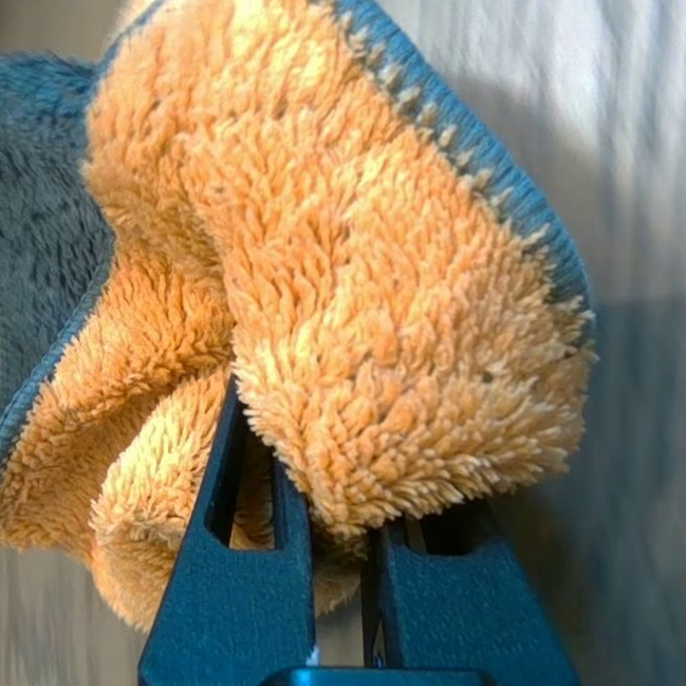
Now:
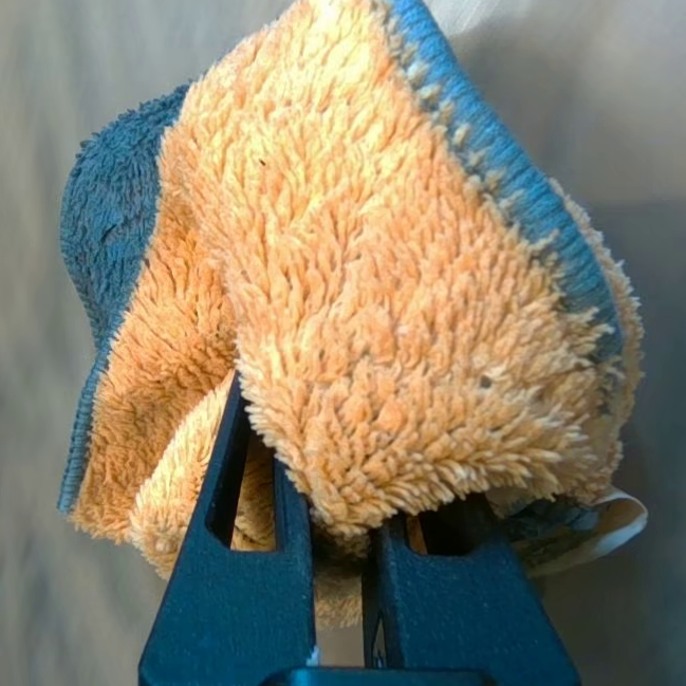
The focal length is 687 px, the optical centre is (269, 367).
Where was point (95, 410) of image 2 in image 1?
moved
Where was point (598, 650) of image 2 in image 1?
out of view
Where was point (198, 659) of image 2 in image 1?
on the gripper
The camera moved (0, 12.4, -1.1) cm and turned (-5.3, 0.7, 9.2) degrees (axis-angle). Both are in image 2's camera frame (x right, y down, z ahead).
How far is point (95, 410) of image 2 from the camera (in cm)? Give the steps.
Match in image 1: it moved, so can't triangulate
Estimated depth ≈ 12.2 cm
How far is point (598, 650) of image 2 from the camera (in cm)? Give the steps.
Match in image 1: out of view, so can't triangulate
Estimated depth ≈ 13.1 cm
